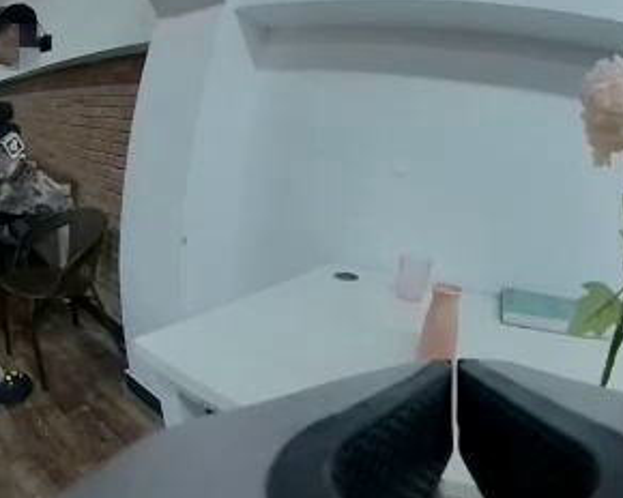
**Question:** So how far away from us is the vase near (x=441, y=323) in this picture?
**Answer:** Close to 442 millimeters.

**Question:** Kindly provide the distance between point (x=490, y=140) and the vase near (x=441, y=323).
**Answer:** My estimate is 545 millimeters.

**Question:** Based on this photo, what's the distance between point (x=218, y=168) and point (x=495, y=80)?
**Answer:** About 895 millimeters, straight-line.

**Question:** checking depth order, point (x=495, y=80) or point (x=617, y=108) nearer the camera?
**Answer:** Point (x=617, y=108) sits closer.

**Question:** Point (x=490, y=140) is how far from the camera?
**Answer:** 710 millimeters or so.

**Question:** Depth of point (x=218, y=168) from the viewer?
**Answer:** 1097 millimeters, roughly.

**Question:** Roughly how much farther back than point (x=604, y=99) is point (x=288, y=385)?
**Answer:** Approximately 322 millimeters.

